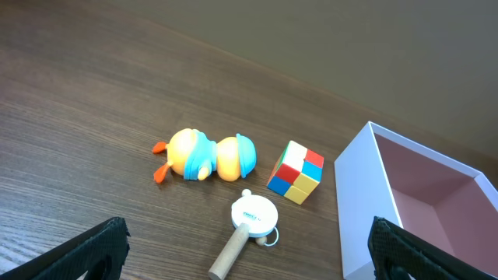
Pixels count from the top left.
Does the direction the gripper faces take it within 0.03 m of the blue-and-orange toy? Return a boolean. False
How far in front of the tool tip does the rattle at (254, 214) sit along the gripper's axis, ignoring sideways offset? 0.137 m.
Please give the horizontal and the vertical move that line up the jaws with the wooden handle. 0.005 m to the left, 0.121 m down.
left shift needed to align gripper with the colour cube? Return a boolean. False
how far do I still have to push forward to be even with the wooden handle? 0.109 m.
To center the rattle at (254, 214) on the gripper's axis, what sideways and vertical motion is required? 0.006 m to the right, 0.118 m down.
